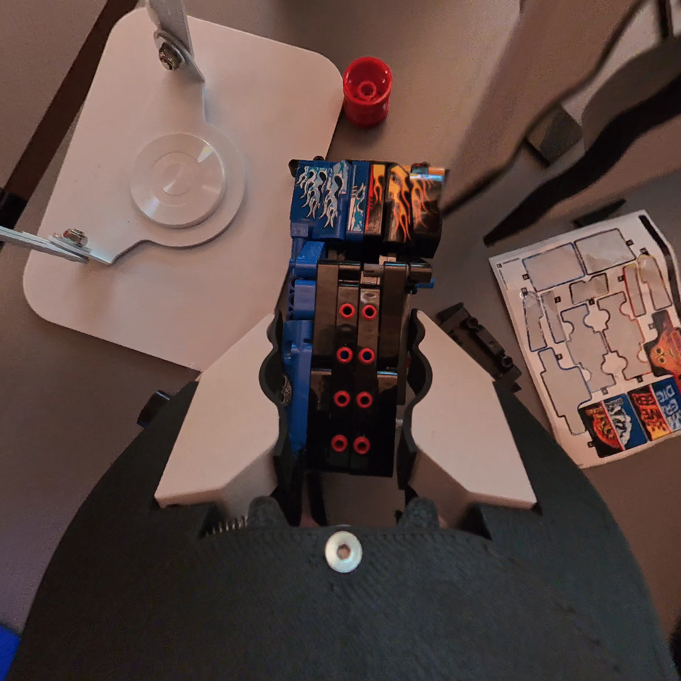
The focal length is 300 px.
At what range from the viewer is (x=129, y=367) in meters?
0.202

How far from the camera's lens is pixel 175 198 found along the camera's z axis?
0.195m

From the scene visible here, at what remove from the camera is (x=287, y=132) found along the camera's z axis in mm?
203

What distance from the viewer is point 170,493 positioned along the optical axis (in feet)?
0.202

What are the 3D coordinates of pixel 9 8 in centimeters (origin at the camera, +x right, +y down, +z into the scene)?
(-23.5, -23.6, 22.0)

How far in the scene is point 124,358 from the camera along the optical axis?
0.202 metres

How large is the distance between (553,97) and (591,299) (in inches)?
6.21

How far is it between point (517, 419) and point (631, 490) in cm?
19.0

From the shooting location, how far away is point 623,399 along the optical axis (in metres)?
0.187

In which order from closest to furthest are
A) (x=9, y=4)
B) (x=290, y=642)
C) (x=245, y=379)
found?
(x=290, y=642) → (x=245, y=379) → (x=9, y=4)

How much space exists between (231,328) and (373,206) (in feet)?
0.390

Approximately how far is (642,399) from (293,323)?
0.746 ft

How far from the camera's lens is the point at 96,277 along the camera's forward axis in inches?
7.98

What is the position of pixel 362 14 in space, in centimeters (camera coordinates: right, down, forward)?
(1.5, -22.4, 20.9)

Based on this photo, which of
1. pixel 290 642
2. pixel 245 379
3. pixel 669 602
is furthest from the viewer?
pixel 669 602

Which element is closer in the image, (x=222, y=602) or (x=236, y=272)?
(x=222, y=602)

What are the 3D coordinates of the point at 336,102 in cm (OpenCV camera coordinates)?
(-0.3, -15.9, 20.3)

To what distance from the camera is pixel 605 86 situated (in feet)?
0.381

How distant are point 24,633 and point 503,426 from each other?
96 mm

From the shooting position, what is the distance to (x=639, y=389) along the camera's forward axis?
0.616ft

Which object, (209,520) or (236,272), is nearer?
(209,520)

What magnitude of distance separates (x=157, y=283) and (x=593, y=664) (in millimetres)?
239

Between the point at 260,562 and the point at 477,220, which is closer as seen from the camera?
the point at 260,562
